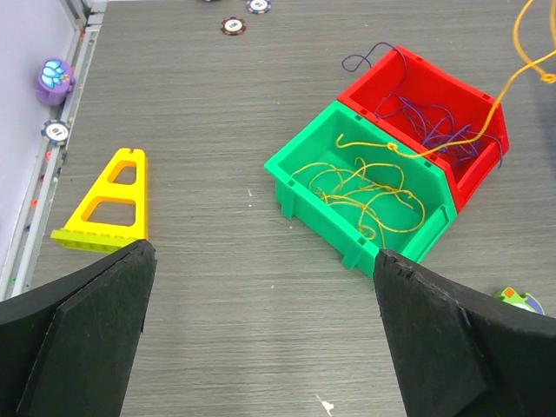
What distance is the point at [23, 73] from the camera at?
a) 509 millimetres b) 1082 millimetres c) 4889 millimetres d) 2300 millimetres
a) 509 millimetres
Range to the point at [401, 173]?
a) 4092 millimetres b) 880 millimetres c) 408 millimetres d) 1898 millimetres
c) 408 millimetres
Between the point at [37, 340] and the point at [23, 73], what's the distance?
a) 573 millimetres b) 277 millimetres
a) 573 millimetres
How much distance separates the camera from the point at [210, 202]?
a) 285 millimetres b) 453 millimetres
b) 453 millimetres
